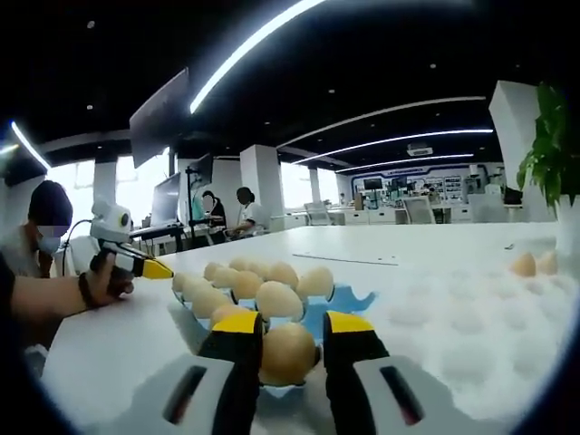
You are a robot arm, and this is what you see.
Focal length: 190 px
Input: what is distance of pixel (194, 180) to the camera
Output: 190cm
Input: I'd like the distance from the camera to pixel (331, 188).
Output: 541cm
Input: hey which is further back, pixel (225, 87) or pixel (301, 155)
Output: pixel (301, 155)
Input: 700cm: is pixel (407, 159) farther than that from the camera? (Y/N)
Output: N
